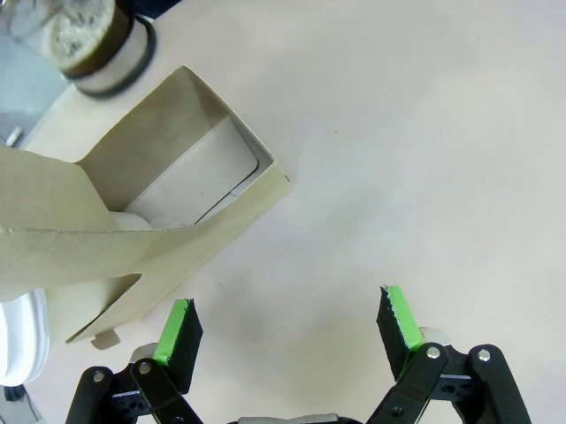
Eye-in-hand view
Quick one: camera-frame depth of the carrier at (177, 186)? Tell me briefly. 26.4 cm, roughly.
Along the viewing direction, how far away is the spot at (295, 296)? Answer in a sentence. That's 24.1 cm.
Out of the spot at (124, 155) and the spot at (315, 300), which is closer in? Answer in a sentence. The spot at (124, 155) is nearer.
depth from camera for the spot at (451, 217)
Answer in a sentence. The spot at (451, 217) sits about 22.8 cm away.
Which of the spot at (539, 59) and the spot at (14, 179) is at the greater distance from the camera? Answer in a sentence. The spot at (539, 59) is the more distant one.
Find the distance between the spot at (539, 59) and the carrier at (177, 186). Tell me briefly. Roughly 38.1 cm in a straight line.
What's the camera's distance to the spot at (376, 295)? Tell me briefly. 23.2 cm.
